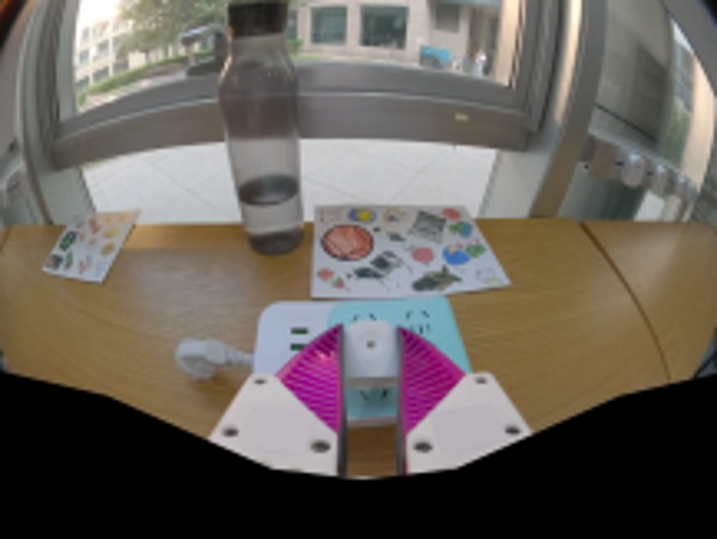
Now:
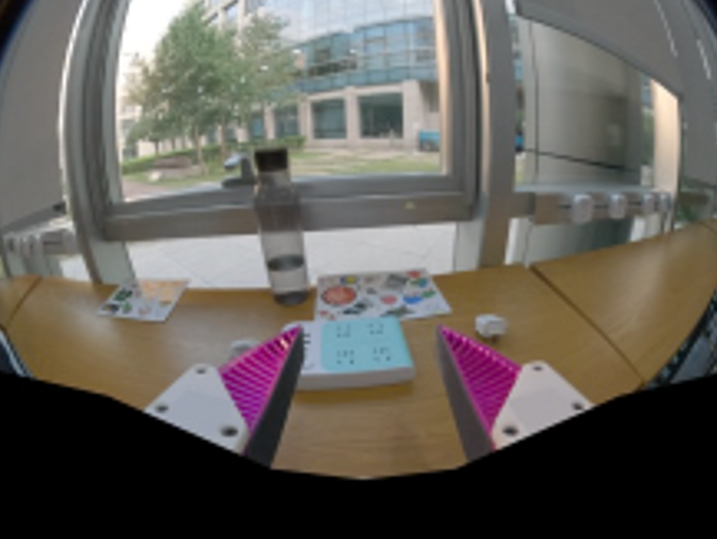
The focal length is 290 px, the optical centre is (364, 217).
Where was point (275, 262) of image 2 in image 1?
[252, 187]
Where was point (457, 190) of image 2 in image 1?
[520, 109]
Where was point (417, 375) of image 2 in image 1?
hidden
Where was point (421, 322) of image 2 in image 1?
[472, 299]
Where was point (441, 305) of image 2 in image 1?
[496, 273]
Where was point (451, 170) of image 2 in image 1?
[515, 83]
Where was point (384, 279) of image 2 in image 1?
[413, 219]
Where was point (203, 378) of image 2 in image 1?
on the gripper
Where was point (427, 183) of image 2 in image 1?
[484, 92]
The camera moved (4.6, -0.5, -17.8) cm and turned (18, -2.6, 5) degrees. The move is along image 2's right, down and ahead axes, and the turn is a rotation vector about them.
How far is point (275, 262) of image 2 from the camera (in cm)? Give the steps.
Match in image 1: (252, 187)
Lens distortion: small
With the camera's turn undone = (252, 187) rotated by (-18, 2.6, -5) degrees = (266, 288)
Shift in y = 288 - 262 = 26 px
Pixels from centre = 288 - 217 = 71 px
Depth = (focal length * move down - pixels from centre * move ahead) / shift = (290 * (-0.5) - 71 * (-17.8)) / 26 = (-145 - (-1263.8)) / 26 = 1118.8 / 26 = 43.0 cm
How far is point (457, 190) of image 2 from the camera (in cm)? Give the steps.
Match in image 1: (520, 109)
Lens distortion: too large to triangulate
Estimated depth: about 56.2 cm
